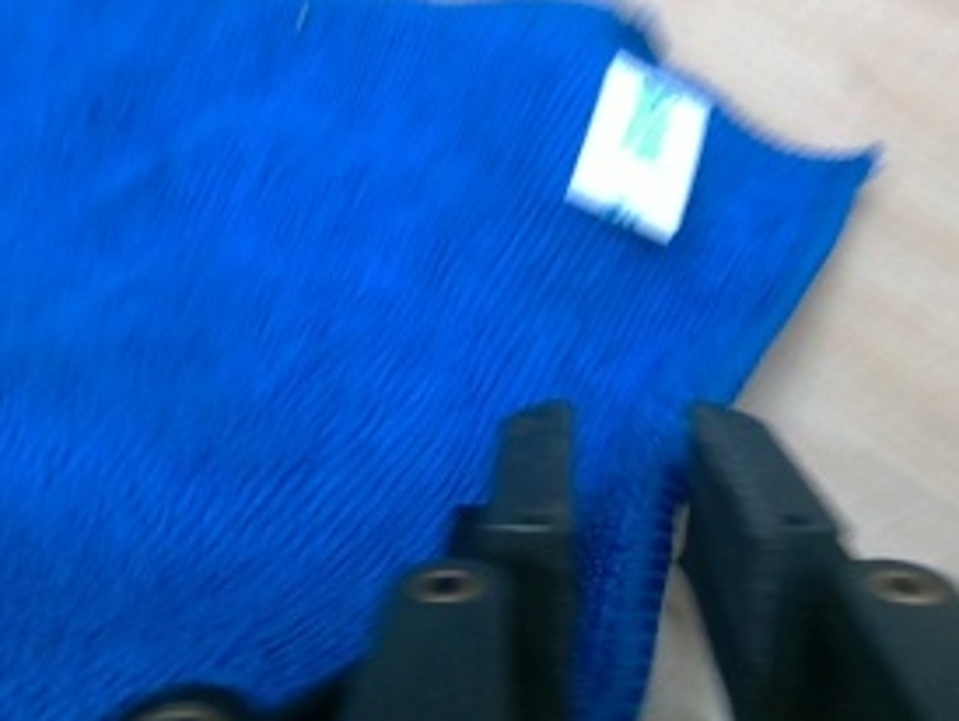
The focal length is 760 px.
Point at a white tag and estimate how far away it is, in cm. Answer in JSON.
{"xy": [642, 141], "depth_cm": 14.1}
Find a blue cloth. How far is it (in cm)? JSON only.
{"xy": [215, 264], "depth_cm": 13.6}
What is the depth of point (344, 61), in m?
0.166
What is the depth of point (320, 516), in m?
0.103
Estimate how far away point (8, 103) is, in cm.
16.3
